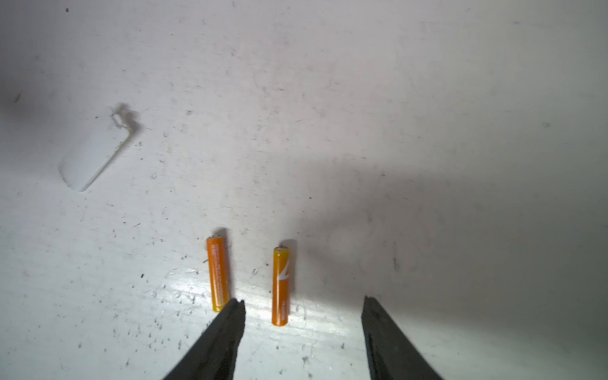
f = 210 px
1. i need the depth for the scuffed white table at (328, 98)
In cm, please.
14.3 cm
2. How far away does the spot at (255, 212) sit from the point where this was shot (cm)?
14.3 cm
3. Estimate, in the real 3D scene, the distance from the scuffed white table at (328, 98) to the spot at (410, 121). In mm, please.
55 mm
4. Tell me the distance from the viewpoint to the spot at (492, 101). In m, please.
0.136 m
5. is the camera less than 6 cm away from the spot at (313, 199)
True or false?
false
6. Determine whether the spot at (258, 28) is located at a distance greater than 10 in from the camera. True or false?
false
